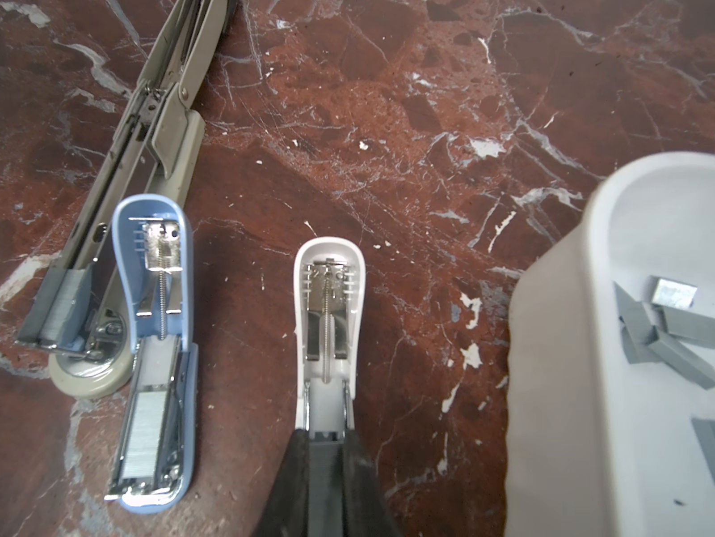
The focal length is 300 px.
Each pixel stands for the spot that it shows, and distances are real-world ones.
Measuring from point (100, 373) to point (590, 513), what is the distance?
0.551ft

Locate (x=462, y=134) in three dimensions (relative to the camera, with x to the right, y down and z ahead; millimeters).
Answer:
(66, -80, 204)

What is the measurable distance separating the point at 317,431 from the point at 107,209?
0.126 meters

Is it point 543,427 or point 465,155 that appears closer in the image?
point 543,427

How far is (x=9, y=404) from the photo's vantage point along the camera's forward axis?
111mm

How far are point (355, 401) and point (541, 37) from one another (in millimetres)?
289

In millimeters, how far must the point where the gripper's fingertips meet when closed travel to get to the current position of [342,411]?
19

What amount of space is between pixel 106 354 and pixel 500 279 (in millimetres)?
189

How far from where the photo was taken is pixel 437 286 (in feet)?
0.530

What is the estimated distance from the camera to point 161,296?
0.116 meters

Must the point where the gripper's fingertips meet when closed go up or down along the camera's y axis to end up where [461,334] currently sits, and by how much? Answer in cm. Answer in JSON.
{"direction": "up", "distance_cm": 2.1}

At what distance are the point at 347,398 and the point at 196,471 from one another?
6.8cm

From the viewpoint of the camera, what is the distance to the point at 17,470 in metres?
0.104

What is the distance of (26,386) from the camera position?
0.115 meters

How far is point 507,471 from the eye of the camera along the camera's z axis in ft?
0.417

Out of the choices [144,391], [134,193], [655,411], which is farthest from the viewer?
[655,411]

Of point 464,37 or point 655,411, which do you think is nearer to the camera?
point 655,411

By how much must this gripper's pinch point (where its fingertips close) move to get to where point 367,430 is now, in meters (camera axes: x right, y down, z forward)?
(0.016, 0.014, 0.038)

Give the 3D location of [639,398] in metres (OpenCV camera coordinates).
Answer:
(0.125, 0.055, 0.151)

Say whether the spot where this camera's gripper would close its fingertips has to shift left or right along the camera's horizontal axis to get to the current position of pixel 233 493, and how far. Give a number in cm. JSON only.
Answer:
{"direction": "left", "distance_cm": 3.7}

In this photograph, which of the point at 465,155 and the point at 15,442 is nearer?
the point at 15,442

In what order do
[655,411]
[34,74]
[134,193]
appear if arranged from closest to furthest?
[134,193] < [655,411] < [34,74]

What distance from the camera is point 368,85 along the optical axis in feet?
0.693

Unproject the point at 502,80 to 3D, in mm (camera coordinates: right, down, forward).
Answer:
(101, -125, 230)

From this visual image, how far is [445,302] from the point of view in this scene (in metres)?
0.159

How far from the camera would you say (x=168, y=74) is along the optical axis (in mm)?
158

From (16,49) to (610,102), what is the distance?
16.30 inches
